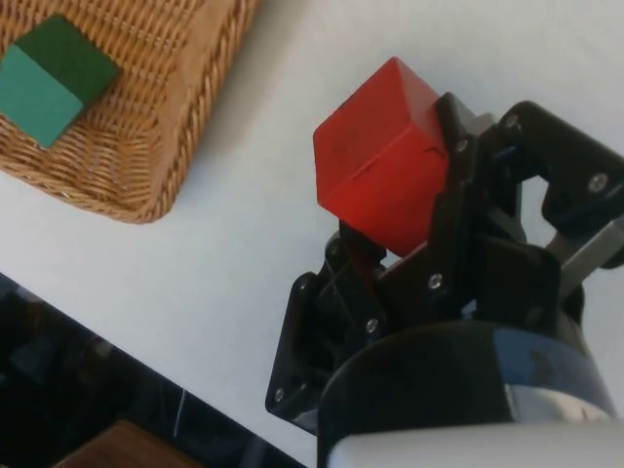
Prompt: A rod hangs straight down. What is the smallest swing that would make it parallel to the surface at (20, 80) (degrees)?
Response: roughly 88°

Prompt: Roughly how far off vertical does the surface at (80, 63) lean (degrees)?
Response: roughly 0°

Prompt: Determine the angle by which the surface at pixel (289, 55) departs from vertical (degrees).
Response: roughly 90°

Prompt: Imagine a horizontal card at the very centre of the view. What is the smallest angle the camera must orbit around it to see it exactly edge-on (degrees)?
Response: roughly 49°

